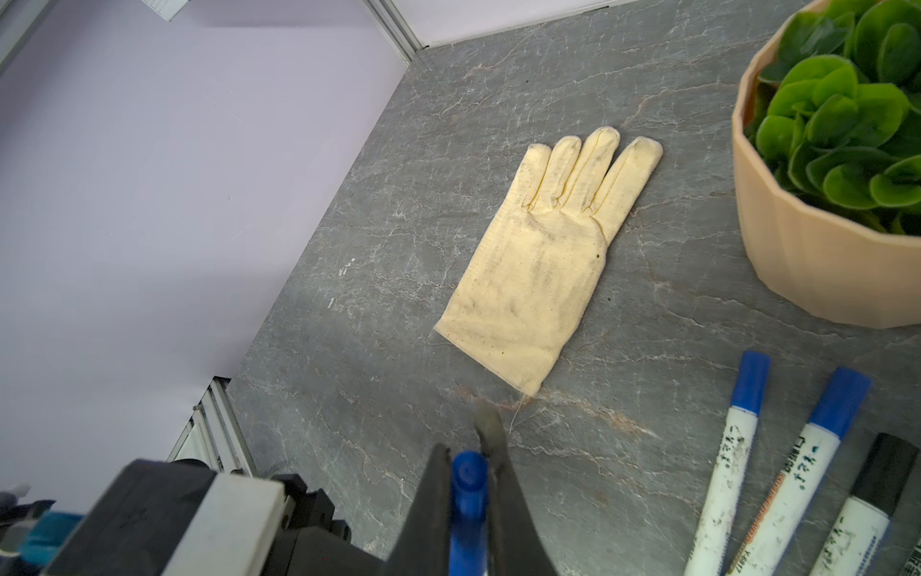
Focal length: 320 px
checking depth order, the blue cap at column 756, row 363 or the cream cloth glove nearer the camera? The blue cap
